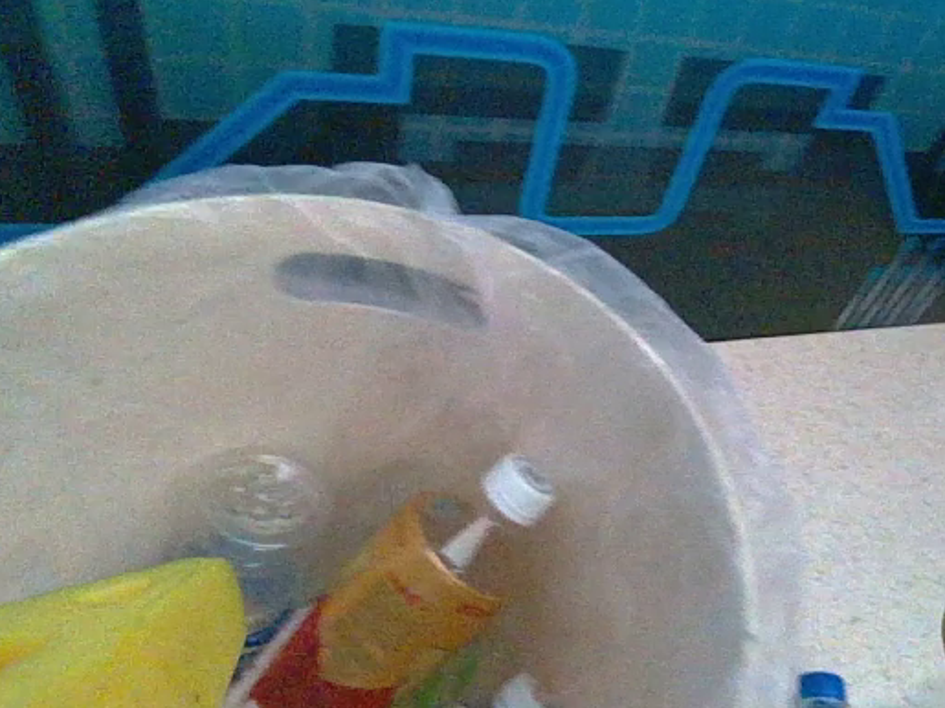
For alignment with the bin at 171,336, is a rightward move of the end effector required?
No.
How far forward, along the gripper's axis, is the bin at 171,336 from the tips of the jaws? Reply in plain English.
Looking down the gripper's axis, the fingertips are behind the bin at 171,336 by 0.18 m.
